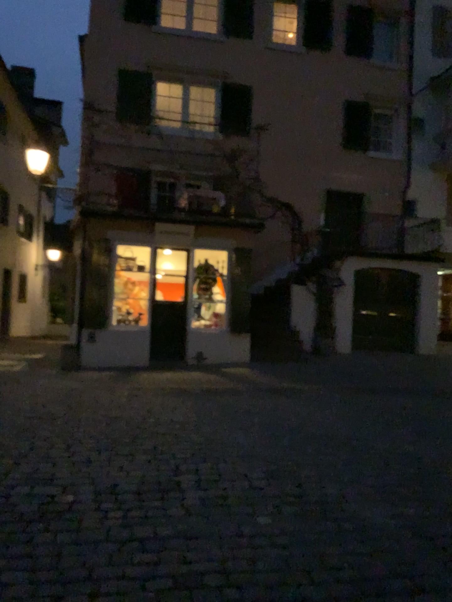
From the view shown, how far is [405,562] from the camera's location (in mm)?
2559

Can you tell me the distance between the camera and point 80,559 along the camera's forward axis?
2.49 metres

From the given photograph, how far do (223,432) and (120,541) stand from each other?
2214mm

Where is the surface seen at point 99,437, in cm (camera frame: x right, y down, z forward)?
(-116, 131, 464)

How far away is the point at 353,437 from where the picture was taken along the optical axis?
4730 mm

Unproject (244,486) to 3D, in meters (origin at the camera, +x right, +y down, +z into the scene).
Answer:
(0.14, 1.33, 3.49)

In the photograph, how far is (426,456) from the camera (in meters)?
4.26

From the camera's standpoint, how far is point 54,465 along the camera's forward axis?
3857 mm

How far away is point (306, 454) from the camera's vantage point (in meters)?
4.22

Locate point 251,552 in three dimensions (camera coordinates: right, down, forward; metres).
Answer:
(0.14, 1.34, 2.61)

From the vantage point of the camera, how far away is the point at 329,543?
2727 mm

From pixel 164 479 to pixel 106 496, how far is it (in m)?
0.47

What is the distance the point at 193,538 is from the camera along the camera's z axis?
8.98ft

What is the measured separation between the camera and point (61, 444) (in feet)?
14.4
